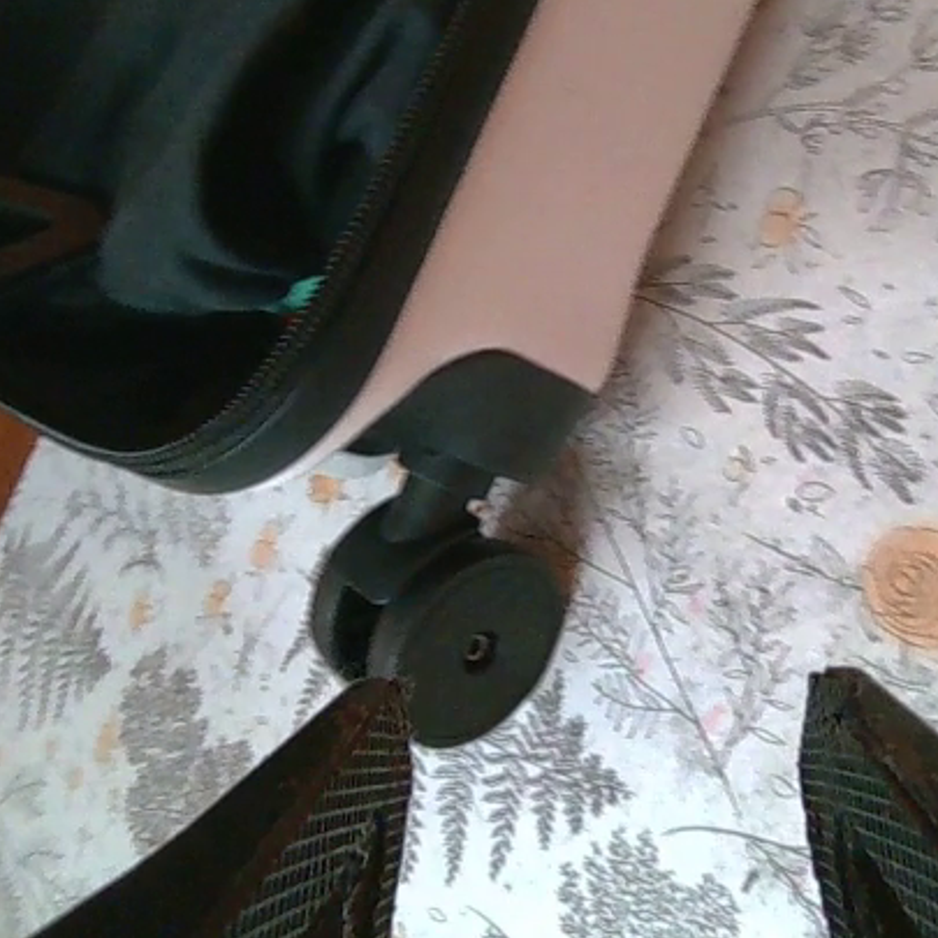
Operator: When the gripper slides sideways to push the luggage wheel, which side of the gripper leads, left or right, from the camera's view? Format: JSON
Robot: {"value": "left"}
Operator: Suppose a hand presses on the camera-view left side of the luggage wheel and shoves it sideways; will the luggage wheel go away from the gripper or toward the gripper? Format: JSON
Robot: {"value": "toward the gripper"}
